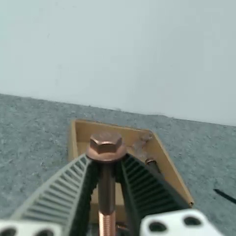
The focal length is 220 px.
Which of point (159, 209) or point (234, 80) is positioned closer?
point (159, 209)

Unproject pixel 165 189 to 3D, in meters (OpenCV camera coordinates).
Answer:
(0.019, 0.029, 0.090)

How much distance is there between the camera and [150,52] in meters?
0.466

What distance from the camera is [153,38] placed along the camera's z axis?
0.449 metres

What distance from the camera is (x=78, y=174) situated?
0.100 metres

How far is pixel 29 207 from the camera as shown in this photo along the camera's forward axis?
82 mm

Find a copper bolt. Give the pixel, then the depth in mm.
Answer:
(106, 147), 112 mm

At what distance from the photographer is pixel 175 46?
471 mm

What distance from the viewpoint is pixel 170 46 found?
0.469 metres

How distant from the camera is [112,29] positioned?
42.2 cm

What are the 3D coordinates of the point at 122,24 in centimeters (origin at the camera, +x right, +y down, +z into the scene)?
(0.9, -17.6, 42.0)

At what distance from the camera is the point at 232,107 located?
0.630 m

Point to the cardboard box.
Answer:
[78,135]

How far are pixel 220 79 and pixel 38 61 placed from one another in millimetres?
428

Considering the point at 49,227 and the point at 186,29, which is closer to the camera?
the point at 49,227

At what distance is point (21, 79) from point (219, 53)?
17.07 inches

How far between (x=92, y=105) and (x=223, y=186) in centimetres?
32.3

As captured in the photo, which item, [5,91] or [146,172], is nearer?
[146,172]
